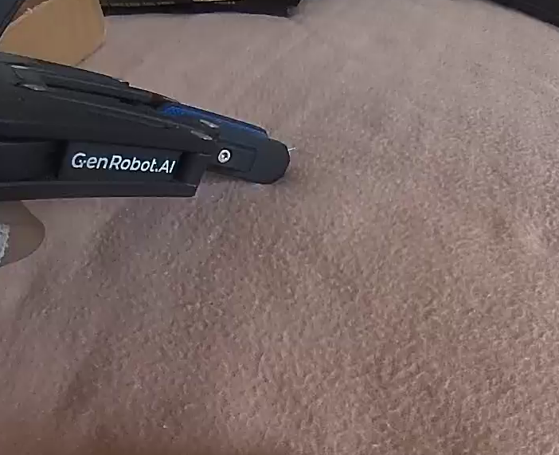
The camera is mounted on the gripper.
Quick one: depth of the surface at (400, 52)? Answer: Roughly 11.5 inches.
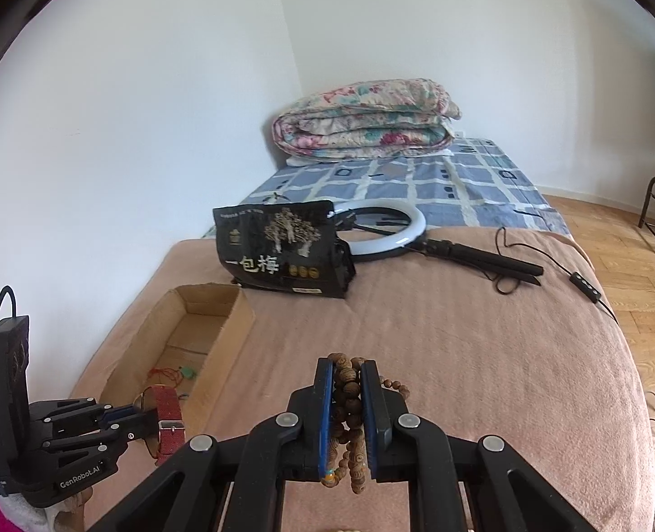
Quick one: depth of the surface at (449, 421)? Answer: Roughly 9.2 inches.
